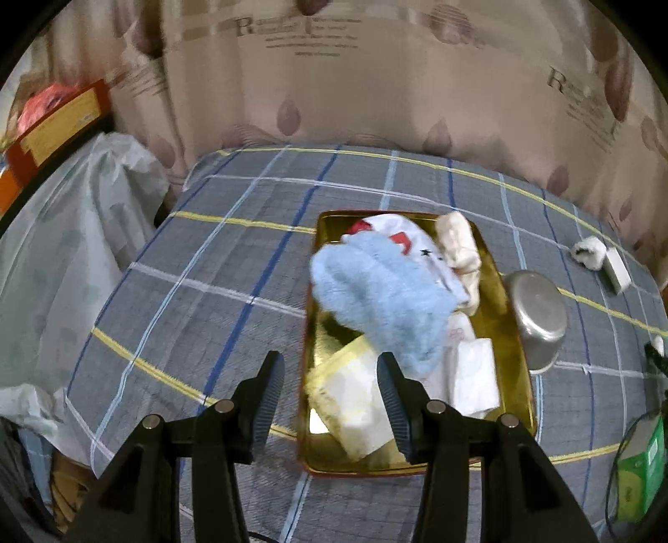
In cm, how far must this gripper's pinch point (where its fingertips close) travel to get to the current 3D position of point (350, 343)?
4.9

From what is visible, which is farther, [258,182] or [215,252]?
[258,182]

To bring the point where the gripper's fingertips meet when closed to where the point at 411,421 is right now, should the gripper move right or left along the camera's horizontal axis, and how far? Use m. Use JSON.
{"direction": "right", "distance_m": 0.026}

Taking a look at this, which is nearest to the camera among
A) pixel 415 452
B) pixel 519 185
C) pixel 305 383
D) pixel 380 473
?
pixel 415 452

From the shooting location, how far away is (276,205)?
34.2 cm

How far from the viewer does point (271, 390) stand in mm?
94

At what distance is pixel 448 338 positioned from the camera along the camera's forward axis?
18.2 cm

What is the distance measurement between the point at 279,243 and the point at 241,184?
0.551ft

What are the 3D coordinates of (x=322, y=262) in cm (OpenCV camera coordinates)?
(-0.6, -1.9, 19.1)

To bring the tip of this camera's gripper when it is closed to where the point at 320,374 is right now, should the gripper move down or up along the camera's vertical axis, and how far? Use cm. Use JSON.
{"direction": "down", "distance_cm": 2.4}

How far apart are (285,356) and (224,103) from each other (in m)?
0.497

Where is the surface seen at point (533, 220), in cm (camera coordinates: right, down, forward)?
(35.2, -11.7, 32.7)

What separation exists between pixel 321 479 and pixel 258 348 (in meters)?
0.126

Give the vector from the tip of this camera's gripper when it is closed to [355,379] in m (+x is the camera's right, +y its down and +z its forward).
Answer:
(0.018, 0.027, 0.035)

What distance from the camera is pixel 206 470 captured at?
47 millimetres

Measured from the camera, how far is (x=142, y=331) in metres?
0.228

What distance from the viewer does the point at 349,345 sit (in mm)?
176

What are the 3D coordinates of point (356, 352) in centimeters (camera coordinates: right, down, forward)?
(1.8, 4.4, 17.3)

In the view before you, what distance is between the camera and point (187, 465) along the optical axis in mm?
154

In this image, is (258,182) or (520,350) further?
(258,182)

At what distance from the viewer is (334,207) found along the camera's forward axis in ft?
1.092

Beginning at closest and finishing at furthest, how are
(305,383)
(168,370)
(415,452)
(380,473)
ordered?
(415,452) → (380,473) → (305,383) → (168,370)

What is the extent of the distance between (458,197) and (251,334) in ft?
1.165

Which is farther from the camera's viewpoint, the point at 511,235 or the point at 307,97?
the point at 307,97

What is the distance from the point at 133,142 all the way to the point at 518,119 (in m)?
0.930

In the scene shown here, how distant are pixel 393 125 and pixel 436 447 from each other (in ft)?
1.544

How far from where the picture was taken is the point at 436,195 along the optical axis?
35.1 centimetres
